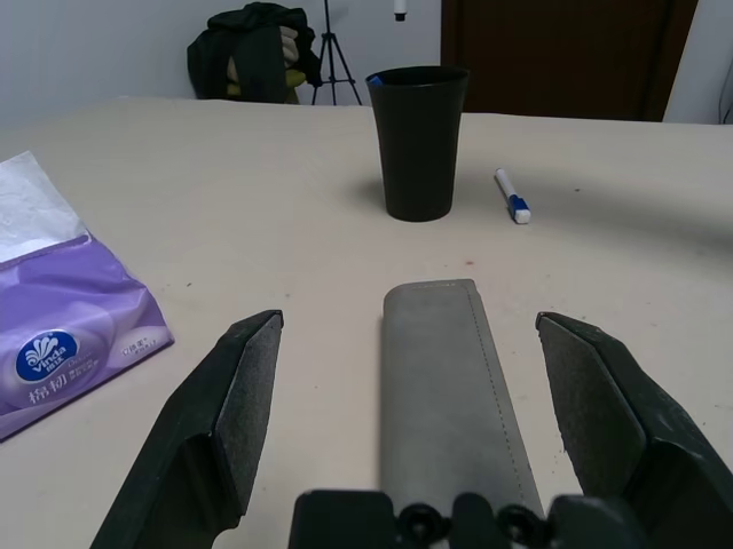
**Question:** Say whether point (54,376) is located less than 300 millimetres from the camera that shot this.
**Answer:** Yes.

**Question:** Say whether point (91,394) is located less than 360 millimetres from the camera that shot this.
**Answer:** Yes.

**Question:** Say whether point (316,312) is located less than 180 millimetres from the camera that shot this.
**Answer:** No.

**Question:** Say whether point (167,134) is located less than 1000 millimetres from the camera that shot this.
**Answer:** Yes.

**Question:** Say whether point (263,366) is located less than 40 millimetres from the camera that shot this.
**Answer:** No.

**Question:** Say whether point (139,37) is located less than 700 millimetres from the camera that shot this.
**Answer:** No.

